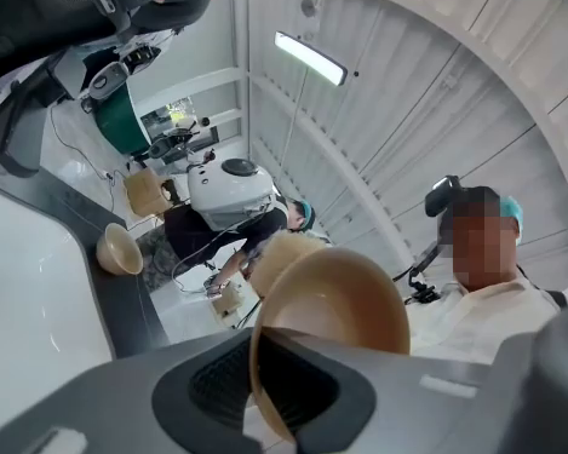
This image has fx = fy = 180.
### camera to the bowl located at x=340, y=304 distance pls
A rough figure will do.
about 15 cm

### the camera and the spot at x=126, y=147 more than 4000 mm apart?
no

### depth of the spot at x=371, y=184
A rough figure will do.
about 234 cm

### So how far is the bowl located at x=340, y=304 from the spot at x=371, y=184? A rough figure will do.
about 254 cm

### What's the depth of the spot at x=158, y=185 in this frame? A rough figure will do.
about 220 cm

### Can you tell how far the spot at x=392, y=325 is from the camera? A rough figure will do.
about 14 cm

